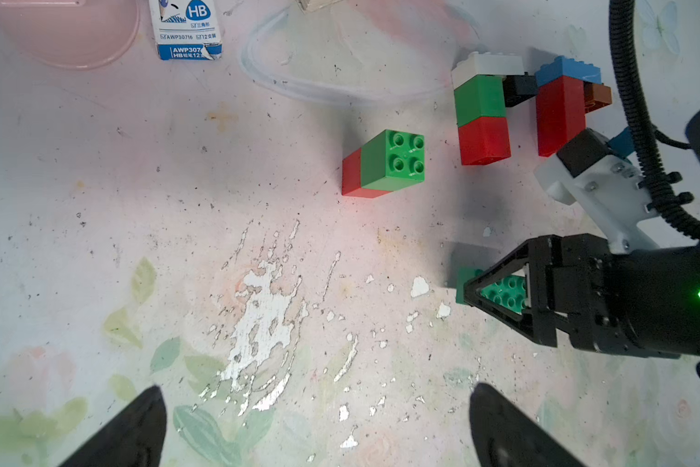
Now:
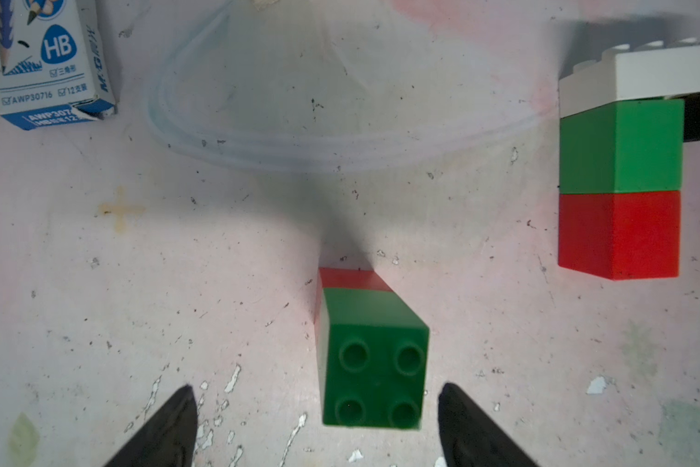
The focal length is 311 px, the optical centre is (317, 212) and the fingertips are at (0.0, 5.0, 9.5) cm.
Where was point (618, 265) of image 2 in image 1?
[486, 151]
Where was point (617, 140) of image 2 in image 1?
[479, 92]
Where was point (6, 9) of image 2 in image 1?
out of view
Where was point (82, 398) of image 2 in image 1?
[191, 245]
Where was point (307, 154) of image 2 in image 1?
[333, 95]
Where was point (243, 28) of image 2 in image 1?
[296, 22]
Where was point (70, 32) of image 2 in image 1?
[206, 4]
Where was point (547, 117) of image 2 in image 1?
[448, 88]
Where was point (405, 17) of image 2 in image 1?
[378, 30]
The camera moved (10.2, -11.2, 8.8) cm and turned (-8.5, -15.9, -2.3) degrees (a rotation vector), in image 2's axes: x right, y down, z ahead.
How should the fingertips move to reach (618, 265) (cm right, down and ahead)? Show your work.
Same point in image 1: (486, 151)
Lens distortion: small
With the camera's turn undone = (486, 151) rotated by (8.5, 15.9, 2.3) degrees = (639, 91)
Shift in y = 91 - 265 = -174 px
Pixels from centre = 91 - 212 = -121 px
Depth = (focal length × move down - pixels from centre × move ahead) / shift = (311 × (-11.2) - (-121) × 8.8) / (-174) = (-3483.2 - (-1064.8)) / (-174) = -2418.4 / (-174) = 13.9 cm
Right of the camera ≈ 13.5 cm
Down from the camera ≈ 2.2 cm
Offset = (right, down, depth) - fingertips = (13.5, 2.2, 13.9) - (0.0, 5.0, 9.5) = (13.5, -2.8, 4.4) cm
Between the fingers? no
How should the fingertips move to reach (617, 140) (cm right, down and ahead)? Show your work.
Same point in image 1: (479, 92)
Lens distortion: small, but non-square pixels can throw off triangulation
Estimated depth ≈ 14.3 cm
Right of the camera ≈ 13.9 cm
Down from the camera ≈ -3.1 cm
Offset = (right, down, depth) - fingertips = (13.9, -3.1, 14.3) - (0.0, 5.0, 9.5) = (13.9, -8.1, 4.8) cm
Between the fingers? no
